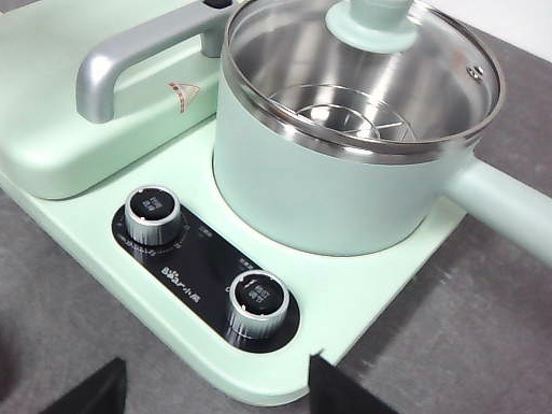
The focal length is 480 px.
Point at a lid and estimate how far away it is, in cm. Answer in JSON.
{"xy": [344, 110], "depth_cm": 33.0}
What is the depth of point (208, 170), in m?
0.34
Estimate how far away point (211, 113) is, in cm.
36.3
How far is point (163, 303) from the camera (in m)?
0.27
